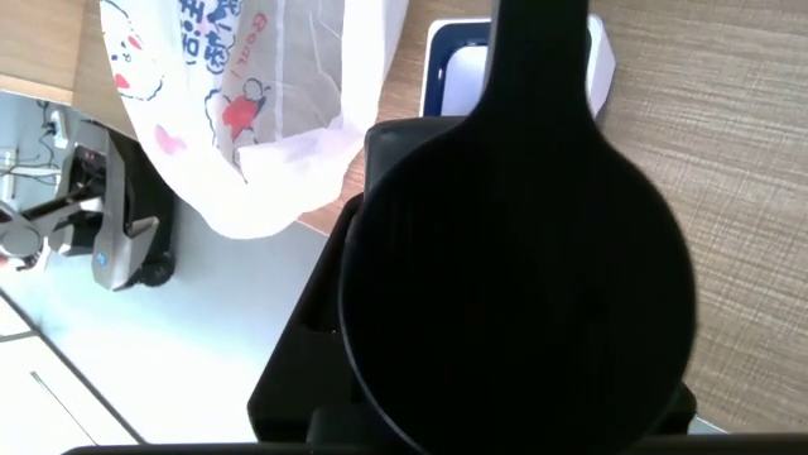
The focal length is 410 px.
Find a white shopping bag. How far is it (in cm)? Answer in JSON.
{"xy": [248, 76], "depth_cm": 40.1}
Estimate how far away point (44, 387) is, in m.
2.150
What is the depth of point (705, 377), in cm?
23.1
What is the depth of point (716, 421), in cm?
22.8
